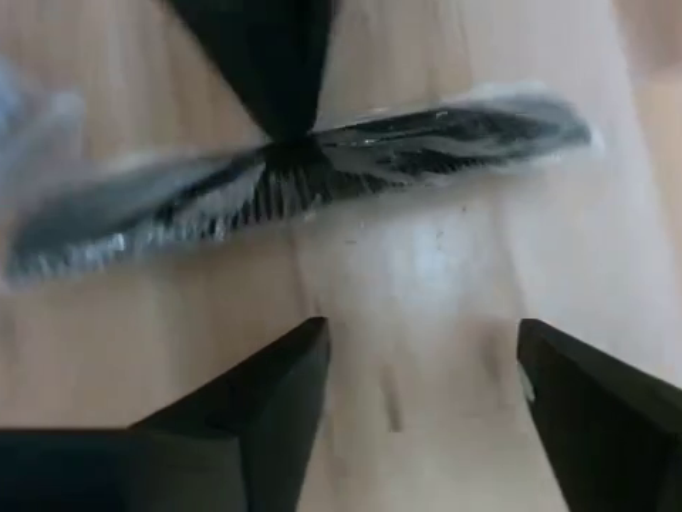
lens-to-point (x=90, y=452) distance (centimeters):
3.7
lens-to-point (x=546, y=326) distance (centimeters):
9.7
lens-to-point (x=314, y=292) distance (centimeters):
11.4
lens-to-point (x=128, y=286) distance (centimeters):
11.3
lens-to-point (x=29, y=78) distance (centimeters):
11.8
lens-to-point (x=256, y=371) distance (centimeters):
7.6
